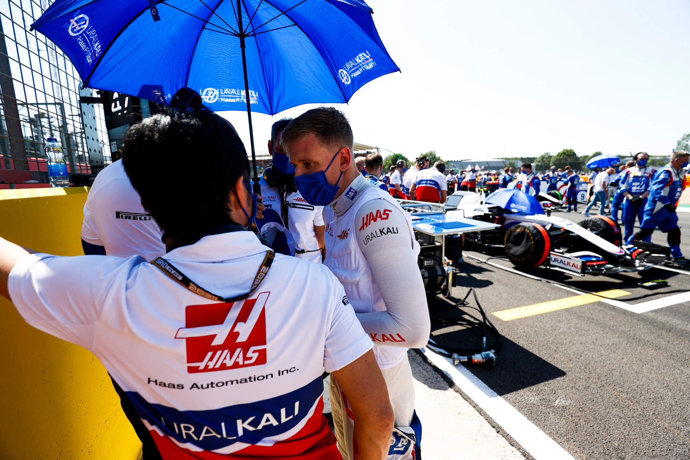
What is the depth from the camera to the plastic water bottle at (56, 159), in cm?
221.9
